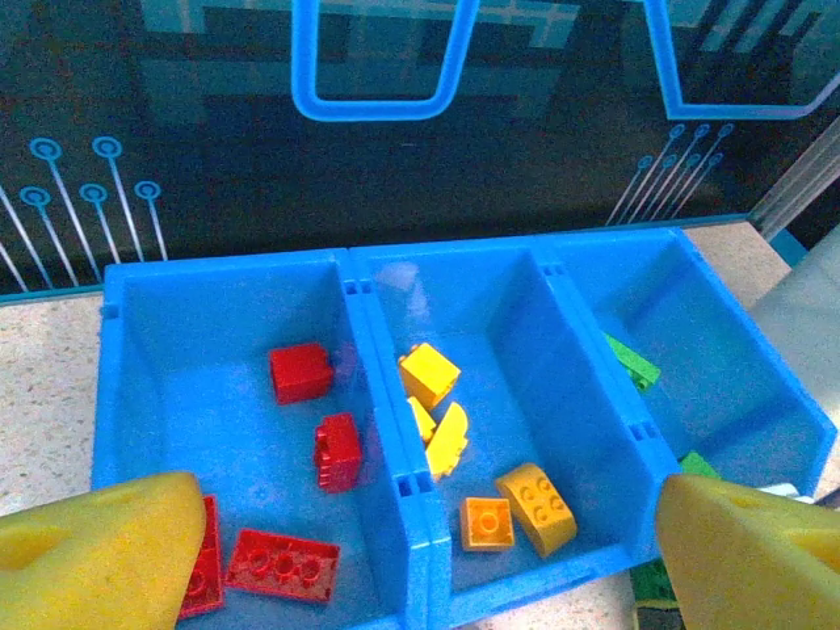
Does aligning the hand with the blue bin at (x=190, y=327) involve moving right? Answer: no
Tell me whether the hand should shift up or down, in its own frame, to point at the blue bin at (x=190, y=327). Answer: down
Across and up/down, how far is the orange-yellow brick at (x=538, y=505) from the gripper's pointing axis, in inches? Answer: 3.1 right / 8.4 down
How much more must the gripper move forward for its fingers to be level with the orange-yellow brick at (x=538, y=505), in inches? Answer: 7.7
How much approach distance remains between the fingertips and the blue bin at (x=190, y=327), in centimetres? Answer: 24.6
